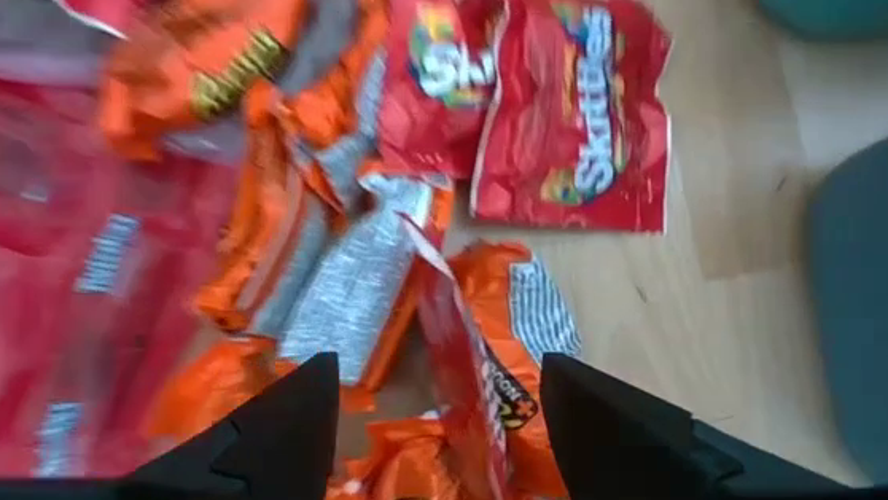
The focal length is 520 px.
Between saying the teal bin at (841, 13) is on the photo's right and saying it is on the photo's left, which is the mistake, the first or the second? the second
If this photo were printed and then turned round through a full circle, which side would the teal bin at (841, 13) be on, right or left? right
